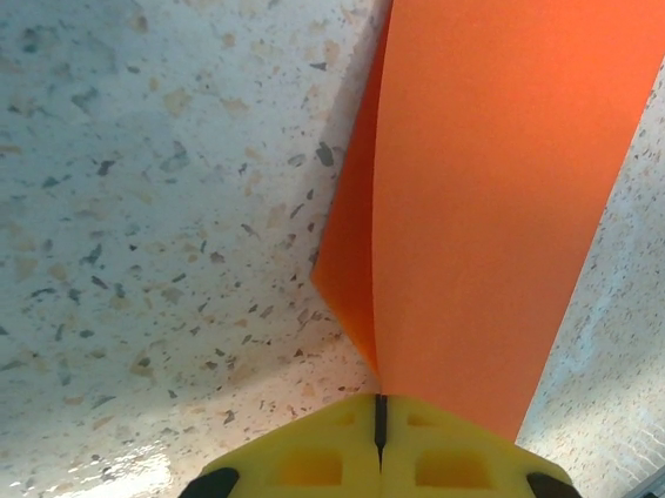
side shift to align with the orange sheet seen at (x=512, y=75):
right: 0.030 m
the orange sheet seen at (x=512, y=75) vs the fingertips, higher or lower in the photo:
higher
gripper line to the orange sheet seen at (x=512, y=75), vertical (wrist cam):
up: 0.061 m
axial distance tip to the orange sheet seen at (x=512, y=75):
0.046 m
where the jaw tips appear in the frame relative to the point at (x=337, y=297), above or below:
below
